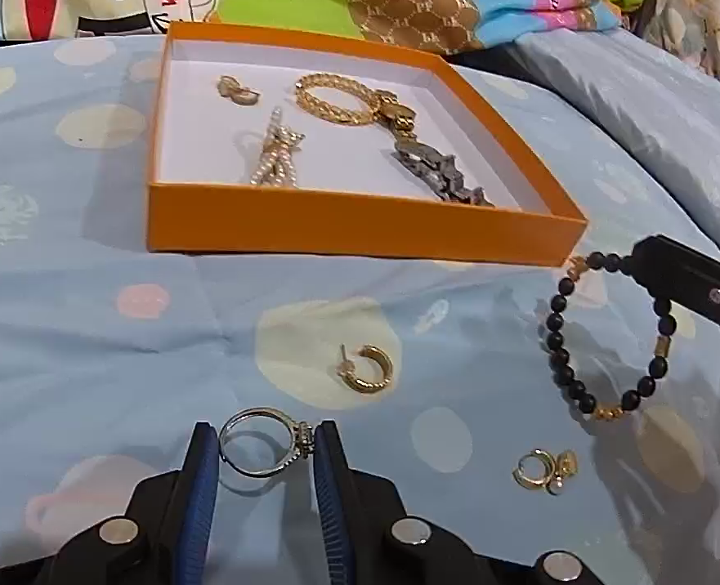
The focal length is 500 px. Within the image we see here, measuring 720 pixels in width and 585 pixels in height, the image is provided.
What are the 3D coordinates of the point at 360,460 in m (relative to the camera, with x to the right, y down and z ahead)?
(0.001, 0.052, 0.151)

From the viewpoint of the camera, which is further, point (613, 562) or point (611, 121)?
point (611, 121)

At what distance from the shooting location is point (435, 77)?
0.367 metres

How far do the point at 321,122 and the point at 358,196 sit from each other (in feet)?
0.401

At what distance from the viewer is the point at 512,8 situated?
1.766 ft

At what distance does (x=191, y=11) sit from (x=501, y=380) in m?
0.423

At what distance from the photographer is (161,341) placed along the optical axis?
6.21 inches

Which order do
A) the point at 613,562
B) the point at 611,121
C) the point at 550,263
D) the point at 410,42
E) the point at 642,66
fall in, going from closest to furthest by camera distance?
the point at 613,562 → the point at 550,263 → the point at 611,121 → the point at 410,42 → the point at 642,66

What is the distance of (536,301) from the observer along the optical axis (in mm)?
227

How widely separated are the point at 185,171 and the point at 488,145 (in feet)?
0.632

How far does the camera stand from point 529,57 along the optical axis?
514 mm

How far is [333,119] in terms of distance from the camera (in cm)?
29.4

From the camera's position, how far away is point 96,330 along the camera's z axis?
15.2 centimetres

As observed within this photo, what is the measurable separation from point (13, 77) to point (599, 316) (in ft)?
1.247

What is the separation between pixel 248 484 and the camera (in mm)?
134

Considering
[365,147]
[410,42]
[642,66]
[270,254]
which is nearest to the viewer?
[270,254]

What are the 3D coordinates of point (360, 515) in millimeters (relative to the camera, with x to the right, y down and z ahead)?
(1, 38, 81)

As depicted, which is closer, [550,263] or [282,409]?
[282,409]

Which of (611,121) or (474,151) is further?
(611,121)

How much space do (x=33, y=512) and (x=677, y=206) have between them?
50.0 cm

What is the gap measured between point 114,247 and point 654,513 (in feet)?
0.800

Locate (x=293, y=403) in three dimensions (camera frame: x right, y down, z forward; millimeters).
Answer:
(-21, 35, 157)

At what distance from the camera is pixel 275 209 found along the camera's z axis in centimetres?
18.3
